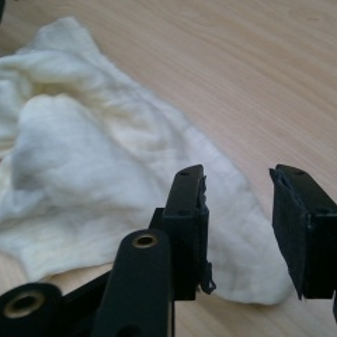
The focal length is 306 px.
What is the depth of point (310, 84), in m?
0.22
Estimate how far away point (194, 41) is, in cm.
25.4
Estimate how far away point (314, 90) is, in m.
0.22
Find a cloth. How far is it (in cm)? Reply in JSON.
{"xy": [78, 169], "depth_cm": 15.5}
